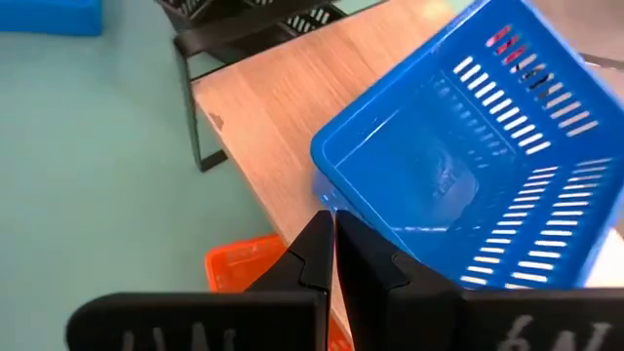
Operator: Range to the spot at (490, 148)?
Robot: 22.0 cm
Operator: Which object lies further away from the lens, the spot at (76, 28) or the spot at (389, 146)?
Robot: The spot at (76, 28)
Operator: which one closer to camera, the spot at (363, 175) or the spot at (463, 115)?
Robot: The spot at (363, 175)
Operator: farther from camera: the spot at (233, 68) than the spot at (42, 309)? True or false?
Robot: False
